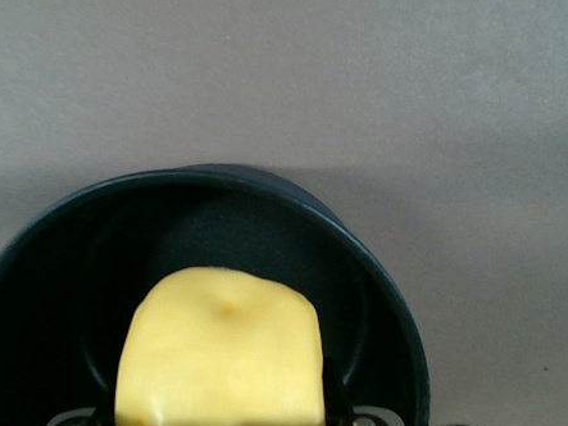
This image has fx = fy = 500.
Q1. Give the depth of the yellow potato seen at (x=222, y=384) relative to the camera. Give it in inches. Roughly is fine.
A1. 4 in

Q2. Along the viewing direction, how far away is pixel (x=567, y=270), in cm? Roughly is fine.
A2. 25 cm

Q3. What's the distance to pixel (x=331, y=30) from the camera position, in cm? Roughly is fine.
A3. 23 cm

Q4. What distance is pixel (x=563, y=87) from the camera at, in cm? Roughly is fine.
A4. 24 cm

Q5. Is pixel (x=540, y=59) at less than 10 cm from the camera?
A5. no

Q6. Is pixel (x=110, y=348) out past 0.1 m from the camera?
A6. yes

